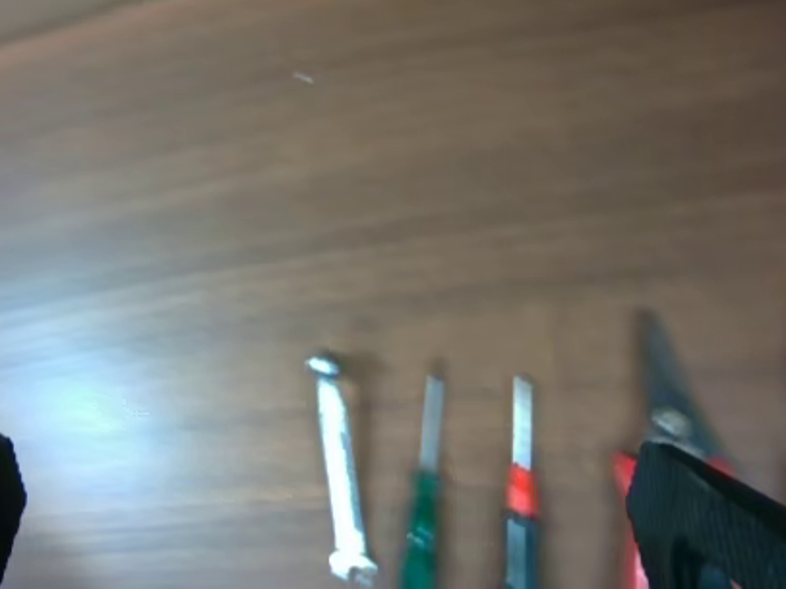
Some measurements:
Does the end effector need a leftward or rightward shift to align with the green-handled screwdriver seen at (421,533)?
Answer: Right, no doubt.
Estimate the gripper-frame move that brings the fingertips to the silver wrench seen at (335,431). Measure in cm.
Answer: It's 0.6 cm right, 18.8 cm down and 22.0 cm forward in the gripper's frame.
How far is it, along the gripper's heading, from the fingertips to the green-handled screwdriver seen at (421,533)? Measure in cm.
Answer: About 17.5 cm, forward only.
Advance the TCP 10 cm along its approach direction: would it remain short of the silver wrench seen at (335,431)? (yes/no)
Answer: Yes.
